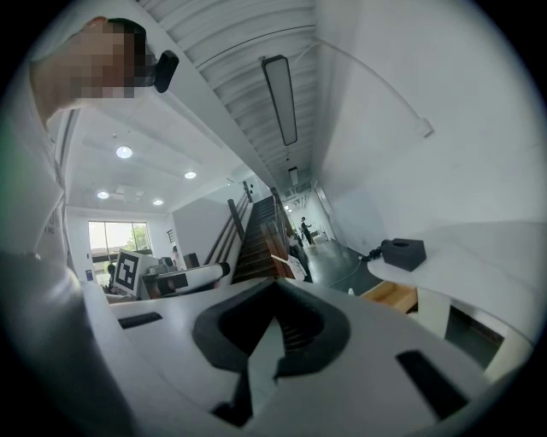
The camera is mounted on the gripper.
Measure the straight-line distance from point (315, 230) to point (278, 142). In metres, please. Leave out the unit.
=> 4.57
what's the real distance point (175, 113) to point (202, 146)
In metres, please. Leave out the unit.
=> 1.69
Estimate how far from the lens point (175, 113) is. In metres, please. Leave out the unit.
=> 2.68
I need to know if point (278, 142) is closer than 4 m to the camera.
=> yes
